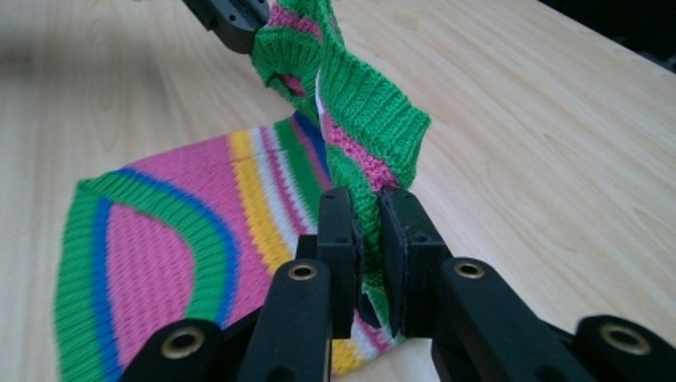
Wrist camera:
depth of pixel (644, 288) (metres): 0.184
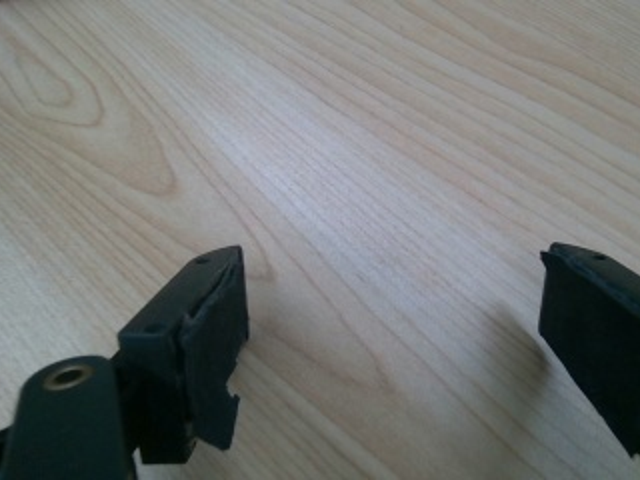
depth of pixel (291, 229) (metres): 0.123
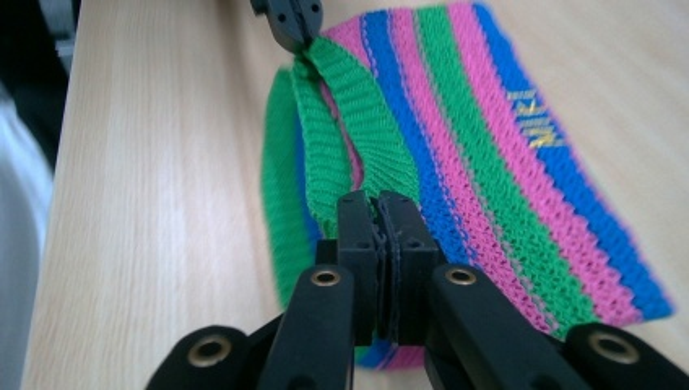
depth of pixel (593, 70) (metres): 0.225
